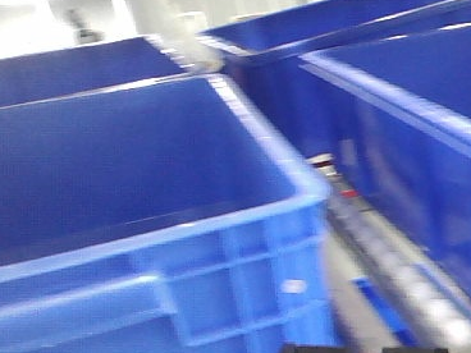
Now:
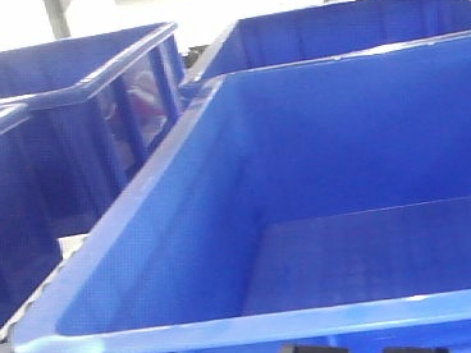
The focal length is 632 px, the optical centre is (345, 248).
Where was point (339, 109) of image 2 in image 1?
[39, 146]
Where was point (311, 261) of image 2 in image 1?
hidden
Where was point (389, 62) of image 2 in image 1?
[85, 105]
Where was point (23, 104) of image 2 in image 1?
out of view
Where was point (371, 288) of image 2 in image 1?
hidden
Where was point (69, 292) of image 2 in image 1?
out of view
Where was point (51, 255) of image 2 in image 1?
out of view
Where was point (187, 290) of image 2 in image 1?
out of view
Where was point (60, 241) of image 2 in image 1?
out of view
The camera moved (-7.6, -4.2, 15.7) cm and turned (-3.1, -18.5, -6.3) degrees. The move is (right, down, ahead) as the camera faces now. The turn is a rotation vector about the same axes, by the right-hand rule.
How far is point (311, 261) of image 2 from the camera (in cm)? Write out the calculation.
Match in image 1: hidden, so can't triangulate
Depth ≈ 57.5 cm
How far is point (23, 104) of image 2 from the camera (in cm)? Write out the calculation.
Match in image 1: out of view, so can't triangulate
Depth ≈ 59.4 cm
